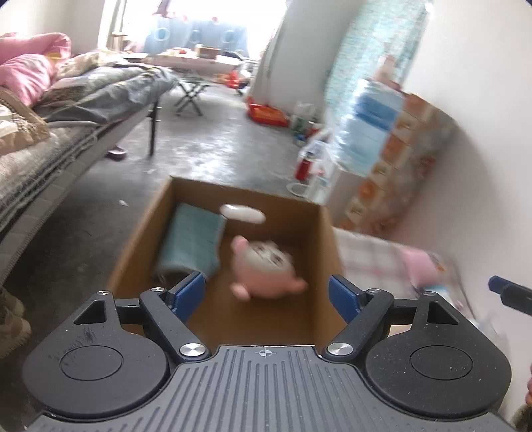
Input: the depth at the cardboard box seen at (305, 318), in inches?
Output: 15.0 in.
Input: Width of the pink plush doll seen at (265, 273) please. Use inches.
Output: Probably around 3.7 in.
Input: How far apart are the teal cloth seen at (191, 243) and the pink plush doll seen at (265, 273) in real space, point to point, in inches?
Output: They're about 4.8 in apart.
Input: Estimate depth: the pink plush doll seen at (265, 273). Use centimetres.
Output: Approximately 36.5 cm.
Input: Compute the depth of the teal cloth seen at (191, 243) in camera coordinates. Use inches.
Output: 14.7 in from the camera.
